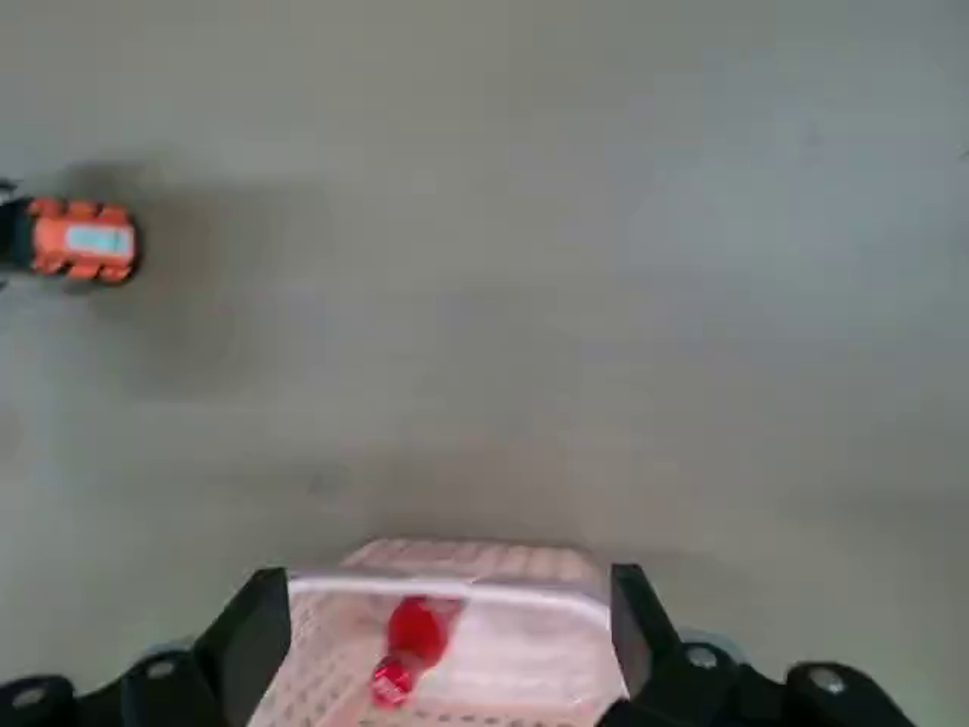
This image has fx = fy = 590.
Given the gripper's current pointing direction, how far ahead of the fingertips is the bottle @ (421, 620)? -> 30.3 centimetres
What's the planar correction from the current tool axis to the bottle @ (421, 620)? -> left by 4.6 centimetres, then down by 19.0 centimetres
